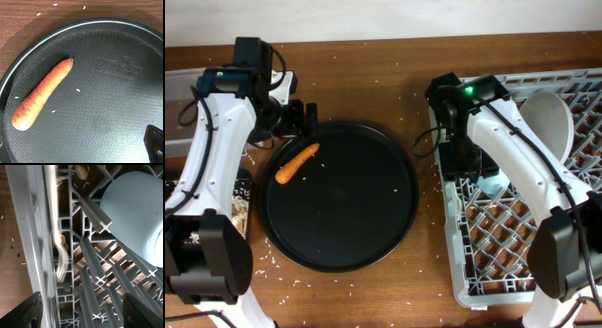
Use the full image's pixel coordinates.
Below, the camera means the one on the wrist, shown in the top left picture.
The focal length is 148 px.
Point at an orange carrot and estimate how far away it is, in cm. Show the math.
Pixel: (42, 92)
Edges: (16, 128), (64, 59)
Size in the image = √((64 − 16)² + (128 − 59)²) = 84 px
Physical size ≈ 12.7 cm
Depth = focal length × physical size / size in the image = 148 × 12.7 / 84 = 22.4 cm
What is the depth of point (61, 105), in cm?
24.5
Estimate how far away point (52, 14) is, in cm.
21.6
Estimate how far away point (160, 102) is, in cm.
27.9
